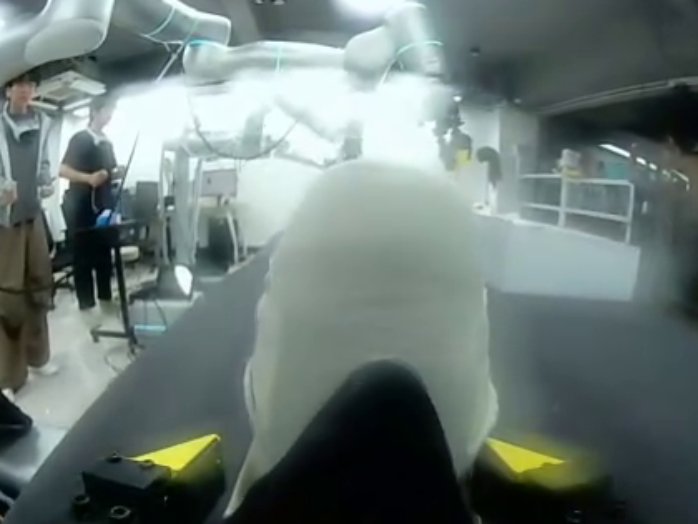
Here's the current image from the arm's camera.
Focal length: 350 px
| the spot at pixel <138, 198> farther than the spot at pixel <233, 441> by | 2.0 m. |
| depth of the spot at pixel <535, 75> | 4.0 m. |
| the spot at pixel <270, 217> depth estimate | 4.4 m. |
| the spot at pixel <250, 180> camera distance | 4.3 m. |
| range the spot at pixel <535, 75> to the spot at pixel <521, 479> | 5.4 m. |
